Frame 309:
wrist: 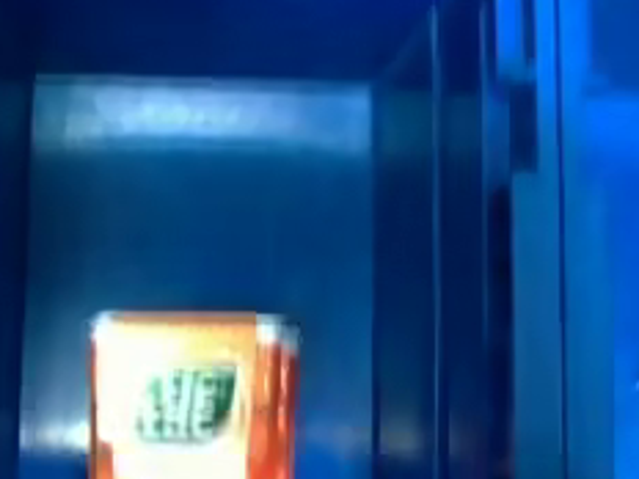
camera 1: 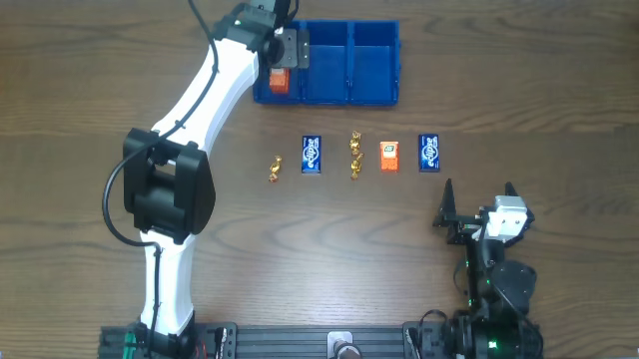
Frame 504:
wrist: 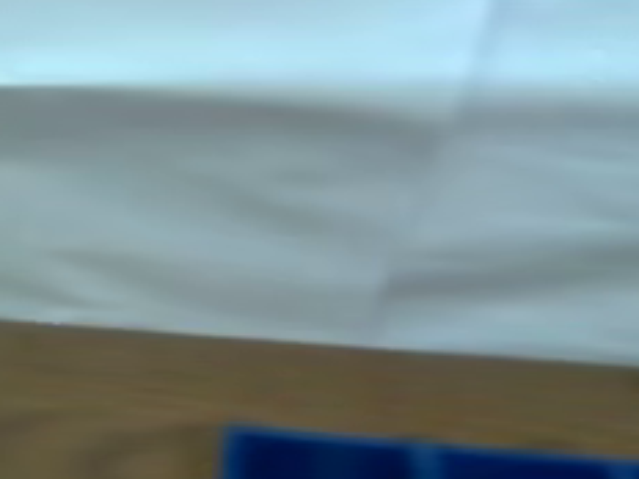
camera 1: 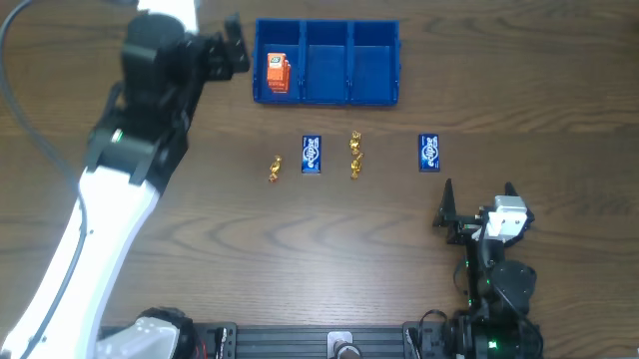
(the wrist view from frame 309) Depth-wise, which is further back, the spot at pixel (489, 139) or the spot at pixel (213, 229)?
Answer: spot at pixel (213, 229)
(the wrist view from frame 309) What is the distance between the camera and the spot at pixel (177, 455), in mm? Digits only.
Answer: 155
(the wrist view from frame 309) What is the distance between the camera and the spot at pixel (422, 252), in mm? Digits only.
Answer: 177
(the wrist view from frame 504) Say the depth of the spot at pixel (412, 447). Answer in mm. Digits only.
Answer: 443
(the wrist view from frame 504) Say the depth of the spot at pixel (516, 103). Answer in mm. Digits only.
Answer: 461
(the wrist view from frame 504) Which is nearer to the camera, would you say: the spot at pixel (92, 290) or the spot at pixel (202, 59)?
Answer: spot at pixel (202, 59)
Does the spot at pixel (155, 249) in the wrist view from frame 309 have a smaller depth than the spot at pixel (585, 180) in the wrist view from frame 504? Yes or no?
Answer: yes
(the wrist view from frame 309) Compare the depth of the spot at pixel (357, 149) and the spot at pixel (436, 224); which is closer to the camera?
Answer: spot at pixel (436, 224)
